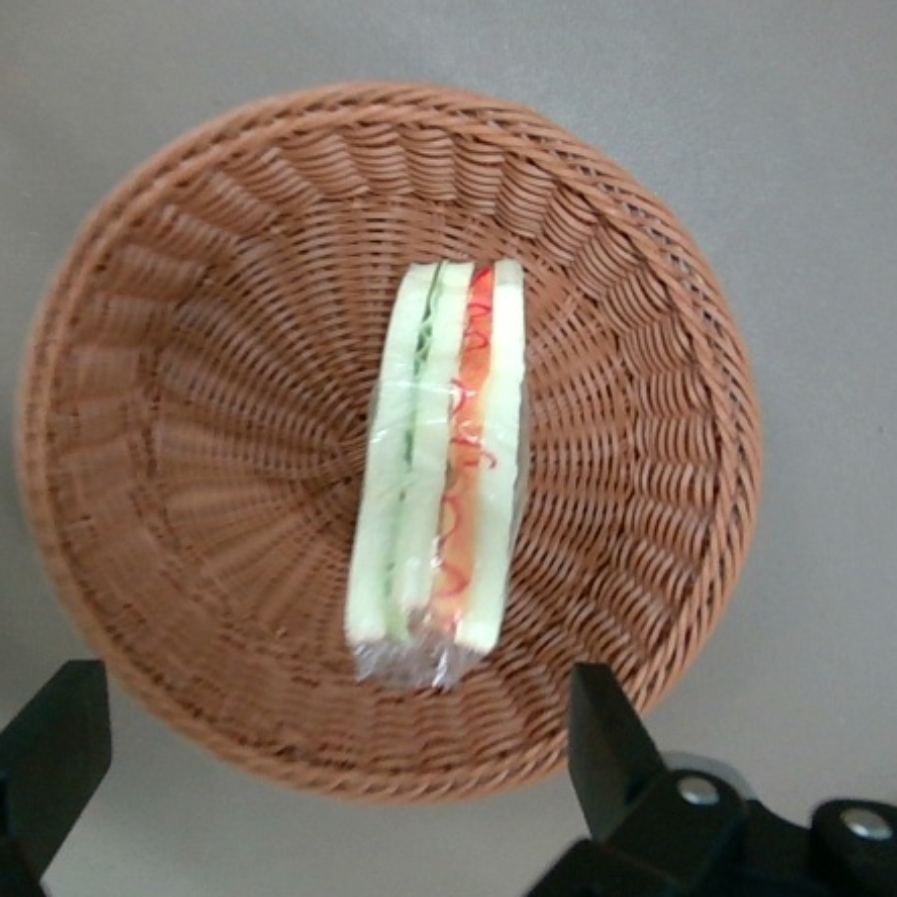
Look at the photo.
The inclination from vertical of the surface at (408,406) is 46°.
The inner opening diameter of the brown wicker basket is 27.4cm.
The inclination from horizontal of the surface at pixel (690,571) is 61°.
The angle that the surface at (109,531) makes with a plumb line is 34°.
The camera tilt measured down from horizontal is 75°.
